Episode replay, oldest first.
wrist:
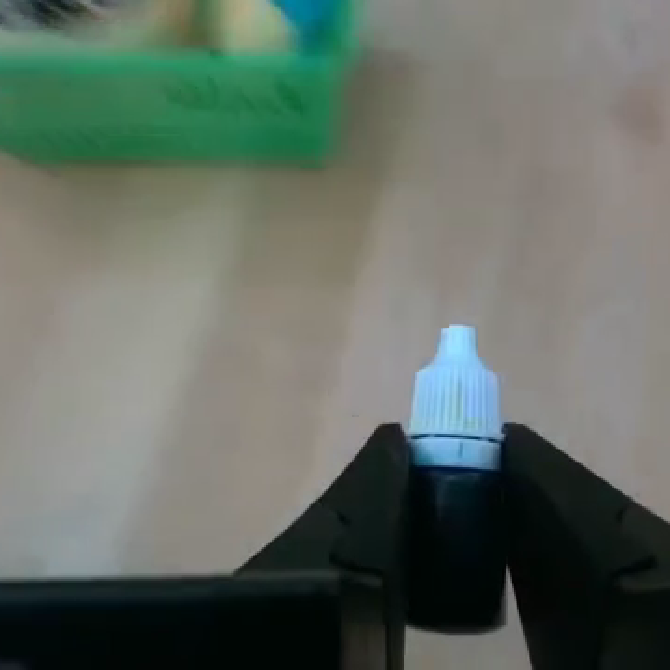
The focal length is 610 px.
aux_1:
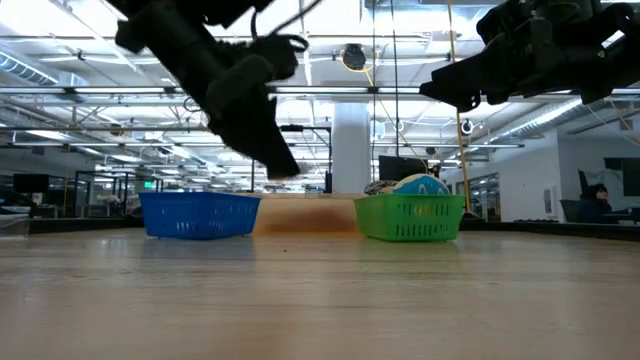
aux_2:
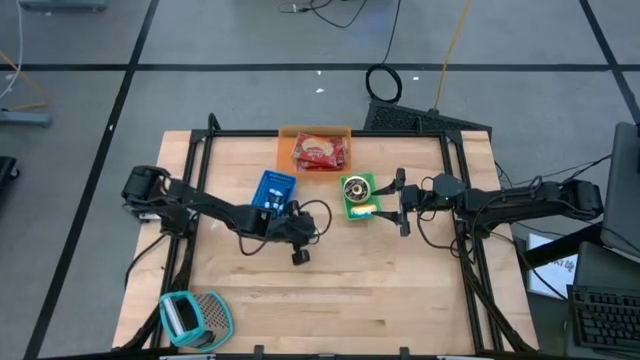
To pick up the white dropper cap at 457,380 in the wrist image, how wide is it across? 14 mm
